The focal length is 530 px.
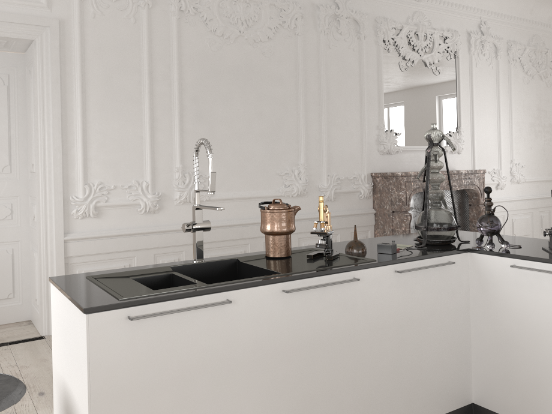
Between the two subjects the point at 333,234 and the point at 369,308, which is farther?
the point at 333,234

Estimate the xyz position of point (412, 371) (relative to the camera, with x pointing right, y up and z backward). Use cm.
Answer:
(63, -76, -253)

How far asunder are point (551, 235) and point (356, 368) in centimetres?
113

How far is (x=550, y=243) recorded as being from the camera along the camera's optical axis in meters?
2.57

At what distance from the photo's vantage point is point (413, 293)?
2.51 meters

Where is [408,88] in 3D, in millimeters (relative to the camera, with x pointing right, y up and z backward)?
(1653, 1480, -6536)

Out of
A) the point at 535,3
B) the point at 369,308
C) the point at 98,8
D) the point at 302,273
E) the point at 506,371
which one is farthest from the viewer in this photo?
the point at 535,3

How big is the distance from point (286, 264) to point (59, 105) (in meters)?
2.86

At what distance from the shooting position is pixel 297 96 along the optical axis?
564cm

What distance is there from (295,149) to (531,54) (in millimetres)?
4617

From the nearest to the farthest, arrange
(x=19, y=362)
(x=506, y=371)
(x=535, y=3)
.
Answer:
(x=506, y=371)
(x=19, y=362)
(x=535, y=3)

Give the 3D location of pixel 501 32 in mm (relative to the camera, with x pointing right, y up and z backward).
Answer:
(3266, 2525, -7501)

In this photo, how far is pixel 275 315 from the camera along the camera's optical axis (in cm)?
210

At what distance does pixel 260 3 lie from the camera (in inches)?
210

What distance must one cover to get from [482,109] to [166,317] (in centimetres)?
659

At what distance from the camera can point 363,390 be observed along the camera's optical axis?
2.37 m

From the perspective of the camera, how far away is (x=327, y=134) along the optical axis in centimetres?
589

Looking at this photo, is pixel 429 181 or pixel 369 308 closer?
pixel 369 308

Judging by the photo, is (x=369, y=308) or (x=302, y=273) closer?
(x=302, y=273)

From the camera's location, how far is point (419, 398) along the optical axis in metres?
2.56

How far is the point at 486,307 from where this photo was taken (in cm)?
266

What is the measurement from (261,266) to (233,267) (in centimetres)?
22

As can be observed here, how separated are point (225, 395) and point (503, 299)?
1418 millimetres
